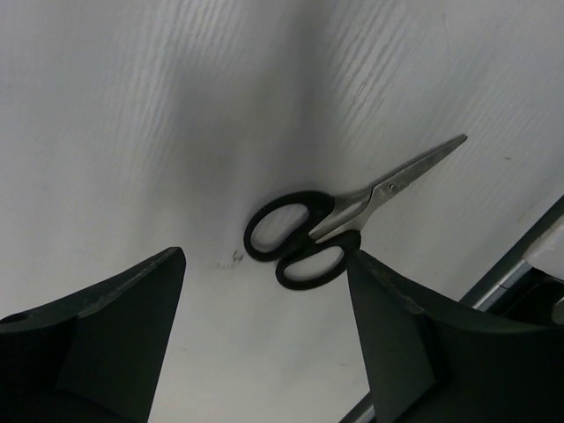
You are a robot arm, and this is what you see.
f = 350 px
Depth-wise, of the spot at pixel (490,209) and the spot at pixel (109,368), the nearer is the spot at pixel (109,368).
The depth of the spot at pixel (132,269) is 0.116m.
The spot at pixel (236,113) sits 0.149m from the camera.
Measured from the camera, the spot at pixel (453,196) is 0.173m away.
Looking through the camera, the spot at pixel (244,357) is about 0.233m away.
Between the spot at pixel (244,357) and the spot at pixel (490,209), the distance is 0.175m.
